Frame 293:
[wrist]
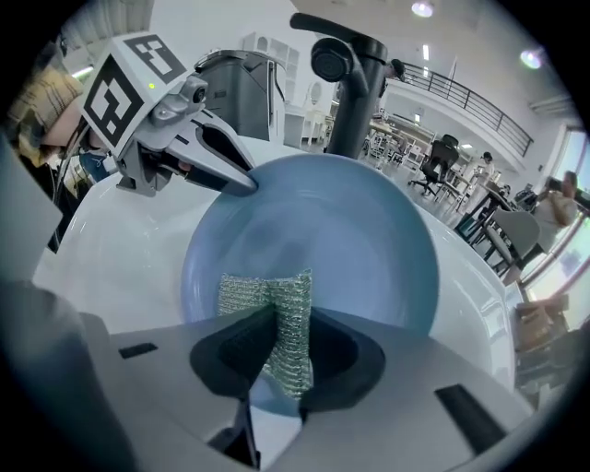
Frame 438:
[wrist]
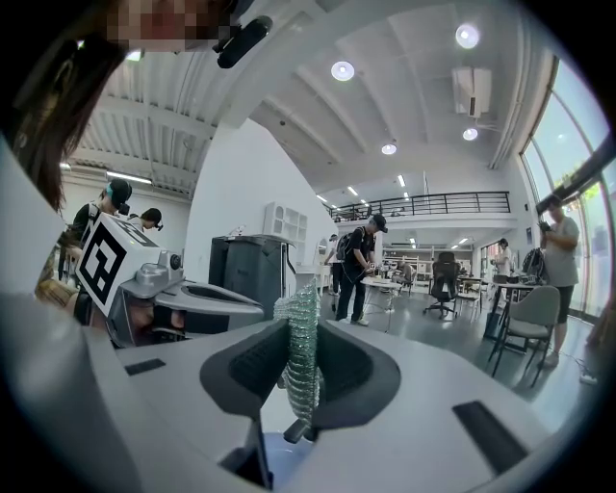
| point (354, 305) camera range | 187 cm |
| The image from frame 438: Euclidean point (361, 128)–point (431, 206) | 379 cm |
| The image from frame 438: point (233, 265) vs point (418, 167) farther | point (418, 167) |
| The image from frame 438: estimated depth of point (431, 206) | 415 cm |
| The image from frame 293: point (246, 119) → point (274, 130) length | 30 cm |
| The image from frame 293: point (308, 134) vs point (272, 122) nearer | point (272, 122) |
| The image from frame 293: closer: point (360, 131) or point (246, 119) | point (360, 131) |
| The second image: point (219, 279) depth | 151 cm |
